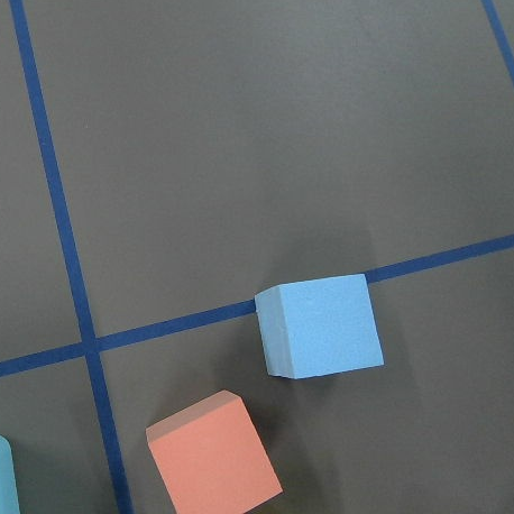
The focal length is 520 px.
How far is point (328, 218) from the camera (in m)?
0.408
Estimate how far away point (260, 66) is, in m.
0.425
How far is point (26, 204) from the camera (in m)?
0.384
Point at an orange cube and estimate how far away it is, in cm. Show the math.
Position in the image: (207, 449)
Edges: (164, 482), (260, 439)
Size in the image = sqrt((260 - 164)^2 + (482 - 439)^2) = 105 px
True size: about 6.2 cm
Distance = focal length * true size / size in the image = 520 * 6.2 / 105 = 30.7 cm
